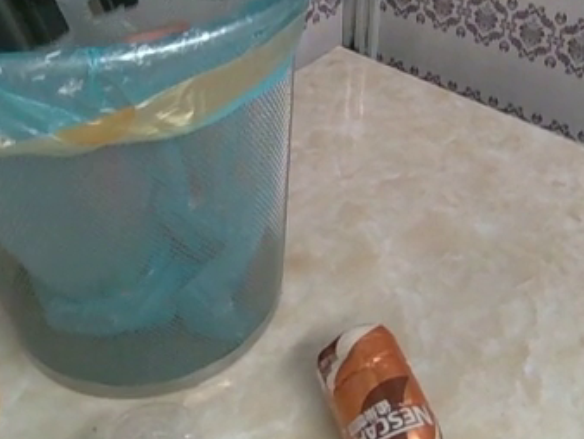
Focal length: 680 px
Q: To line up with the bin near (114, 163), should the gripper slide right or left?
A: Left.
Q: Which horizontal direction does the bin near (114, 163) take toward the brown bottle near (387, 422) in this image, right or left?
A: Right.
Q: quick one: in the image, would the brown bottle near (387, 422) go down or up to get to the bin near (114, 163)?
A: Up.
